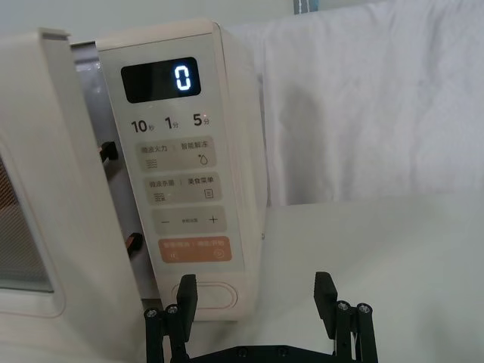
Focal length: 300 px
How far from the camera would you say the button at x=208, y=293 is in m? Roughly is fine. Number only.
0.25
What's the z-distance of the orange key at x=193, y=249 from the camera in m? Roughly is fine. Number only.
0.24
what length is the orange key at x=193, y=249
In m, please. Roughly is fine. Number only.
0.06
